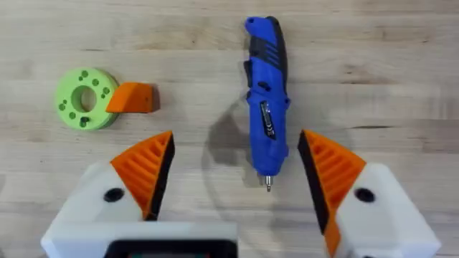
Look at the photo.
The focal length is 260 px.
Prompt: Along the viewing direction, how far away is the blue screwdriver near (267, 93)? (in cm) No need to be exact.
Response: Around 32 centimetres.

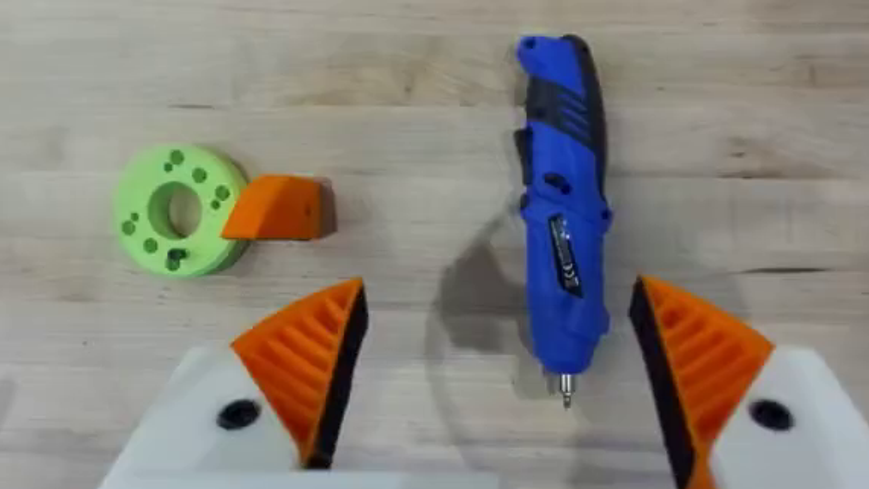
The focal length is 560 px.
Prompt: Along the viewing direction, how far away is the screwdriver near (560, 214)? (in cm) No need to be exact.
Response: Around 32 centimetres.

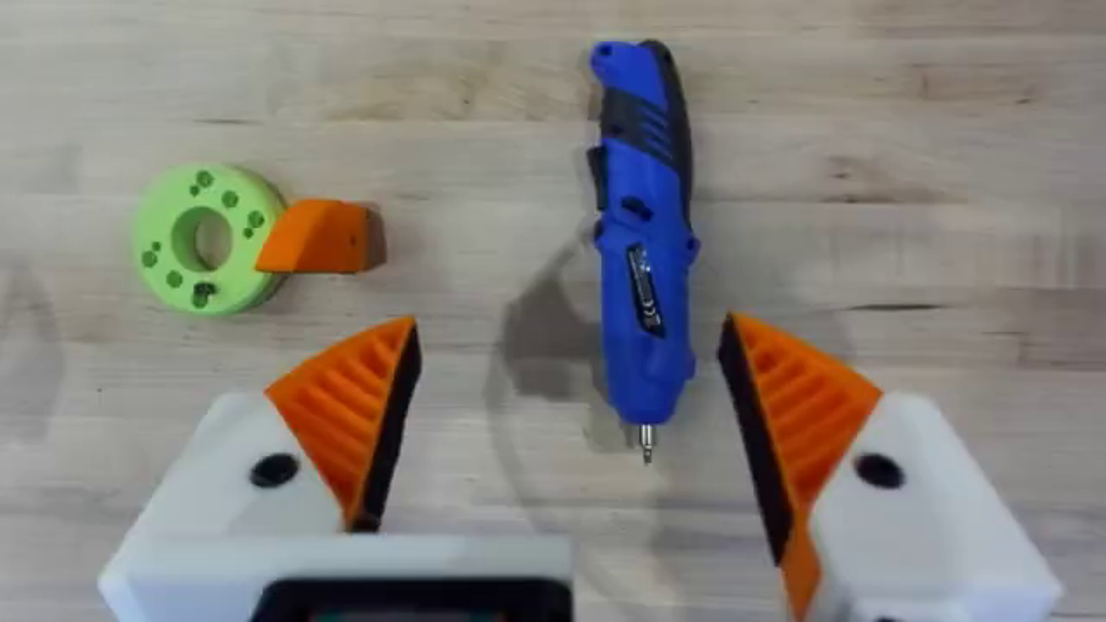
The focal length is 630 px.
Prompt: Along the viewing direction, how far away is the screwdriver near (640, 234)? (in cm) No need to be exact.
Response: Around 32 centimetres.

